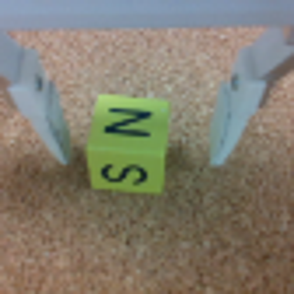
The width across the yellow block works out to 0.034 m.
